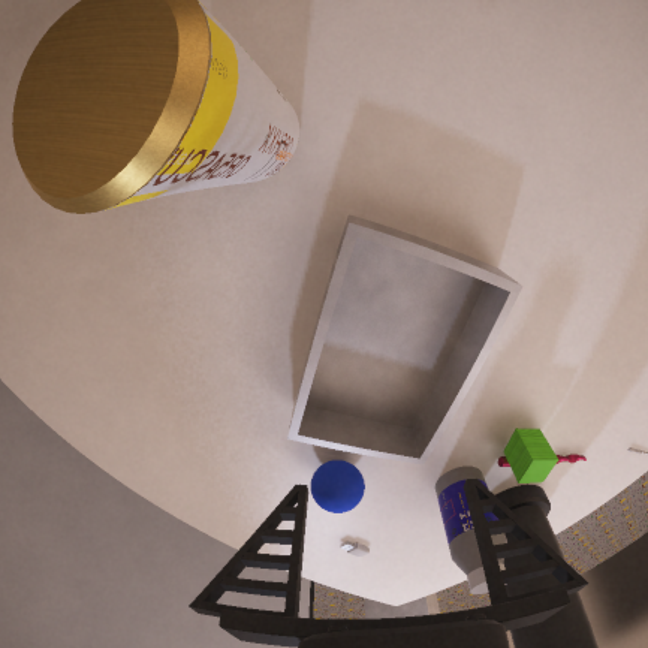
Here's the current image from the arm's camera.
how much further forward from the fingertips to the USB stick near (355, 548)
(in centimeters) 9.3
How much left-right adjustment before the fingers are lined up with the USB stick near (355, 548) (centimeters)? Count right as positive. -1.4
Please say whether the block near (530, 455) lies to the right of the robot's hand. yes
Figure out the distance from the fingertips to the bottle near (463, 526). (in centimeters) 15.3
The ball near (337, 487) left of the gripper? yes
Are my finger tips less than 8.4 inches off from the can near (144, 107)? yes
